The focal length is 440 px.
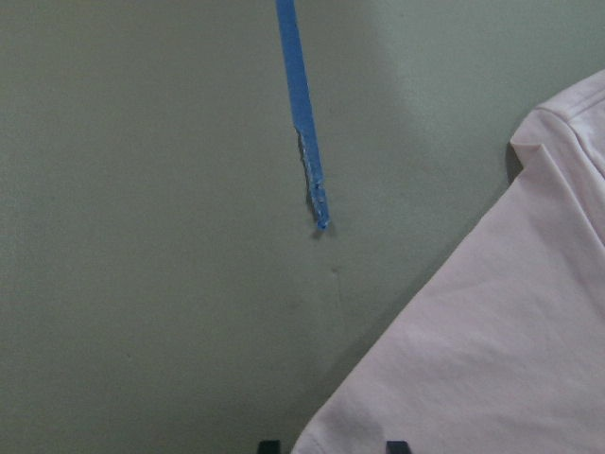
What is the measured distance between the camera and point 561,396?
170 millimetres

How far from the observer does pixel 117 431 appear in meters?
0.159

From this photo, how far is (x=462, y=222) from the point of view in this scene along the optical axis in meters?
0.199

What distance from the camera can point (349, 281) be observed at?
185 millimetres

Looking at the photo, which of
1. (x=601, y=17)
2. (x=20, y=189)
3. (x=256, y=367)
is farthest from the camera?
(x=601, y=17)

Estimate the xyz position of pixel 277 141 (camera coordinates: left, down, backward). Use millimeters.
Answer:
(12, -42, -211)

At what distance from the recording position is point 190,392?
0.542 feet

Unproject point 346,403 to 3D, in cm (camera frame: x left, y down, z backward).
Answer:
(-1.6, 6.5, -16.4)

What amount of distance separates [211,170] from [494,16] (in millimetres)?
185

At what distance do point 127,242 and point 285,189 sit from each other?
0.072 meters

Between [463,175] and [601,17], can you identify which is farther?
[601,17]

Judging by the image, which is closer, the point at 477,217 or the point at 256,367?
the point at 256,367

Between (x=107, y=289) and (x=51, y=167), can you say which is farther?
(x=51, y=167)

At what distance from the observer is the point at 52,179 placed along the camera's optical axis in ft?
0.650

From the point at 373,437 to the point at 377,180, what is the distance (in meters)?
0.109

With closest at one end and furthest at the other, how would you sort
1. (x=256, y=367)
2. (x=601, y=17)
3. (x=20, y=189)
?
(x=256, y=367) < (x=20, y=189) < (x=601, y=17)

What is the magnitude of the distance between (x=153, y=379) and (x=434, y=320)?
4.42 inches

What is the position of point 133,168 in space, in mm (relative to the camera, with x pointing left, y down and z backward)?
(78, -28, -202)

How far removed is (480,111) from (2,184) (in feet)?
0.755

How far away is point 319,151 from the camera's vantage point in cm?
20.9

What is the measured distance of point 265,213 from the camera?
0.642 ft

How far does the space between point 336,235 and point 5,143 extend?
16.0cm

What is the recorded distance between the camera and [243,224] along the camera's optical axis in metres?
0.193
